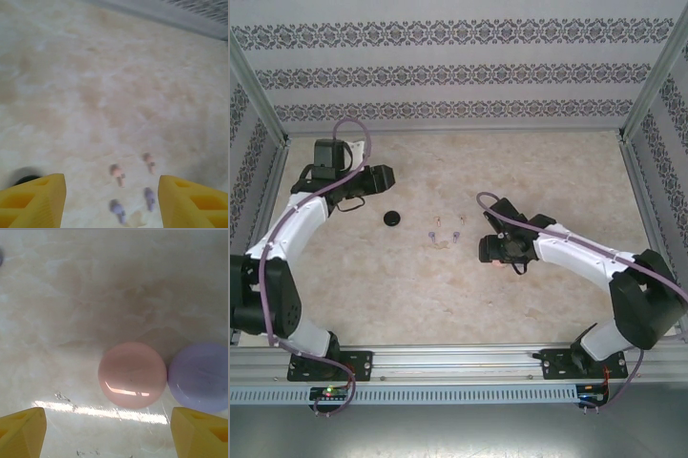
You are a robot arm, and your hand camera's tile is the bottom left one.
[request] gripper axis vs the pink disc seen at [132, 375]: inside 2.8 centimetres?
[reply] yes
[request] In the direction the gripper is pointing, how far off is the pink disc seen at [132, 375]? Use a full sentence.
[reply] Depth-wise, along the approach, the pink disc seen at [132, 375] lies in front of the fingers by 3.7 centimetres.
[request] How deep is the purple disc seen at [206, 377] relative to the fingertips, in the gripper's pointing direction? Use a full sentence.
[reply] Counting only the direction the gripper points, the purple disc seen at [206, 377] is ahead of the jaw tips by 3.0 centimetres.
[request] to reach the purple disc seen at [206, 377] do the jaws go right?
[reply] yes
